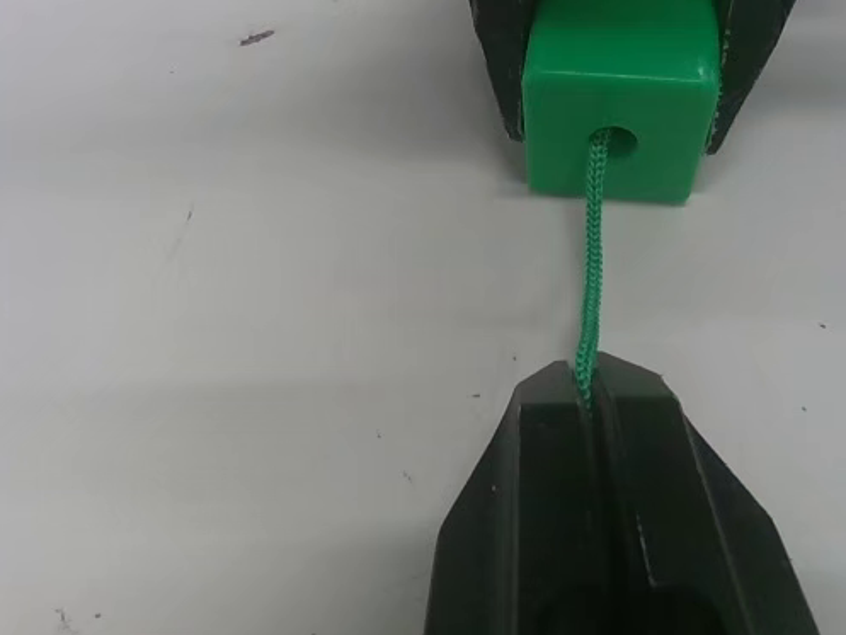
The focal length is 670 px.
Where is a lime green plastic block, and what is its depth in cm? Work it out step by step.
Location: (625, 57)
Edge pixels: (525, 70), (719, 81)
Size in the image = sqrt((719 - 525)^2 + (81 - 70)^2) = 194 px
Real size: about 2.7 cm
Depth = focal length * real size / size in the image = 670 * 2.7 / 194 = 9.3 cm
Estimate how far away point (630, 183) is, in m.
0.111
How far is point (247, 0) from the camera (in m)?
0.147
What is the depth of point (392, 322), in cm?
10.6
